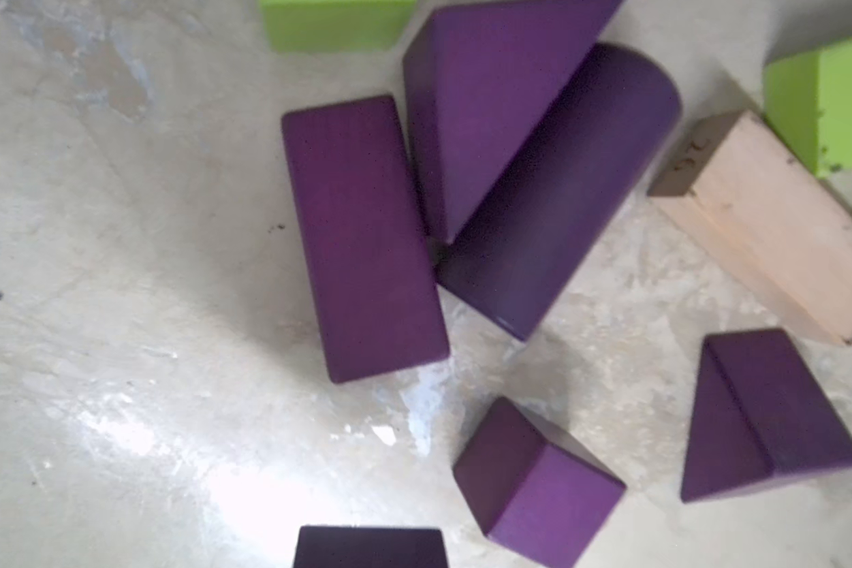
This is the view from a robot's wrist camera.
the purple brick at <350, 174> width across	2.8 cm.
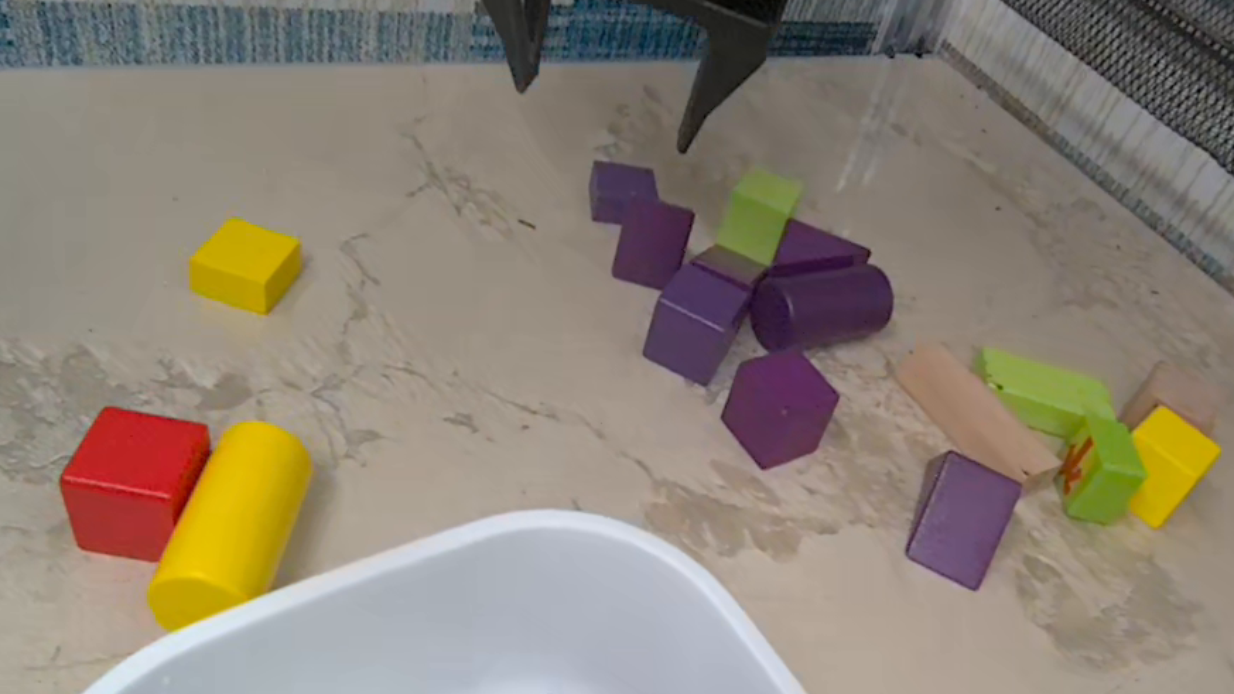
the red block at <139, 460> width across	3.4 cm.
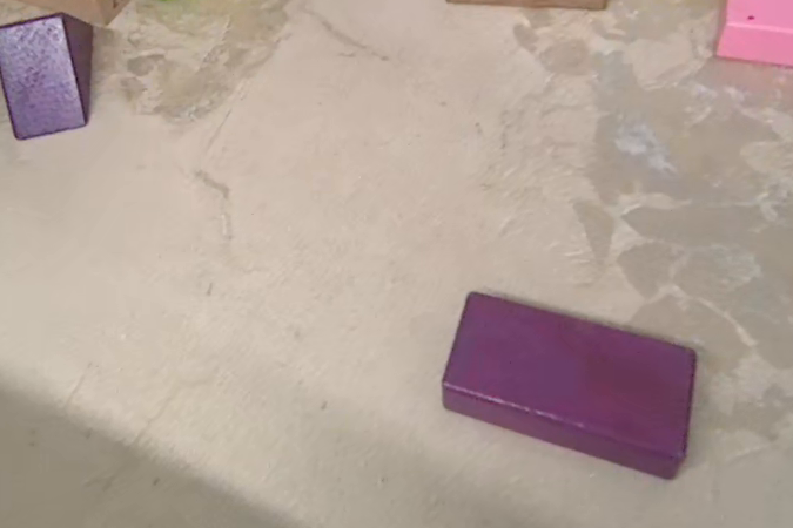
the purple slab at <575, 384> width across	3.1 cm.
